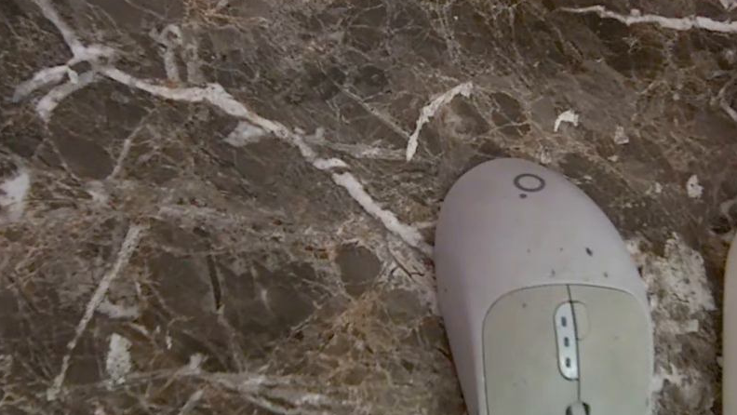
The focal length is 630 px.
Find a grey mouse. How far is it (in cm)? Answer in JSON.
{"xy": [542, 288], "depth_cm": 19.4}
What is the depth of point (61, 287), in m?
0.196
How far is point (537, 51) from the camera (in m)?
0.260
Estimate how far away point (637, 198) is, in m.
0.253
